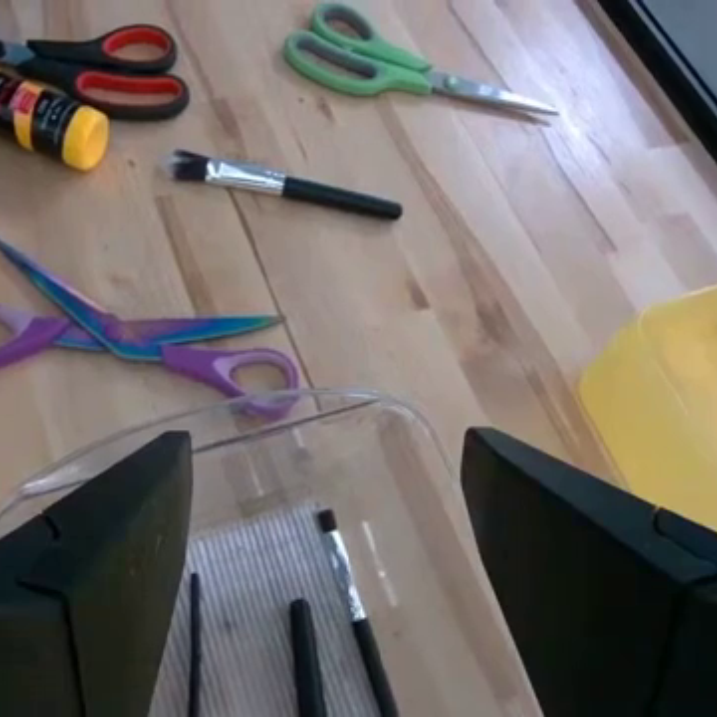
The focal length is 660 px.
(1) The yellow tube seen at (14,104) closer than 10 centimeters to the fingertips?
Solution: No
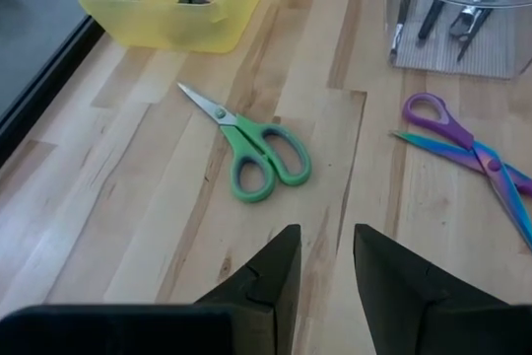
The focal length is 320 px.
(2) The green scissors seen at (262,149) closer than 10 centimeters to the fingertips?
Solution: No
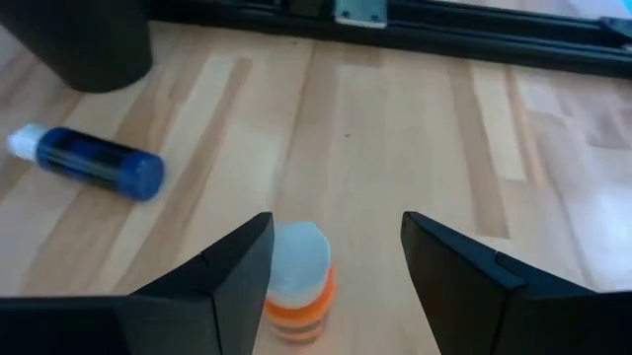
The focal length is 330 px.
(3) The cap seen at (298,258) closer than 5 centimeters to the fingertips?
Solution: Yes
